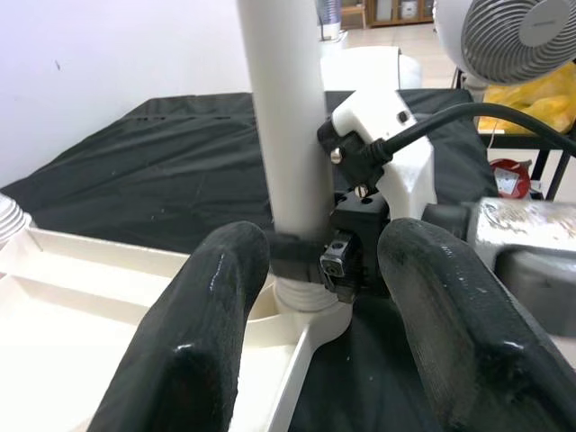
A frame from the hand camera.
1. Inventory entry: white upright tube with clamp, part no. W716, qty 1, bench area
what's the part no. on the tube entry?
Part no. W716
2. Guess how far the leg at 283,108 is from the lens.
Its depth is about 17.8 cm.
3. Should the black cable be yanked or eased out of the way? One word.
Eased
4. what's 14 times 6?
14 times 6 is 84.
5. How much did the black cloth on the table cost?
I can't tell its price from a photo.
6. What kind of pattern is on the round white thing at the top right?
It has fine curved grille lines running around a plain disc in the centre.
